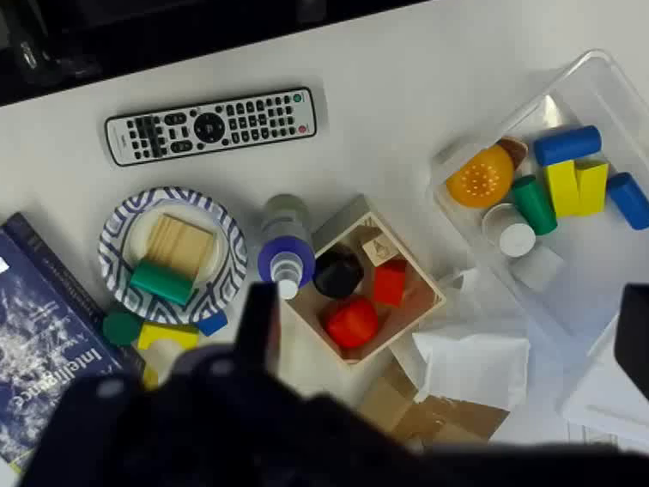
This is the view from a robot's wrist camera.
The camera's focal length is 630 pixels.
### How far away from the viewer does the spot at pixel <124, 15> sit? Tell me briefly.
58.1 centimetres from the camera.

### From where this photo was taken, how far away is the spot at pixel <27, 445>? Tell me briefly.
68.8 centimetres from the camera.

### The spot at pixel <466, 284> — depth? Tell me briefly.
Around 69.7 centimetres.

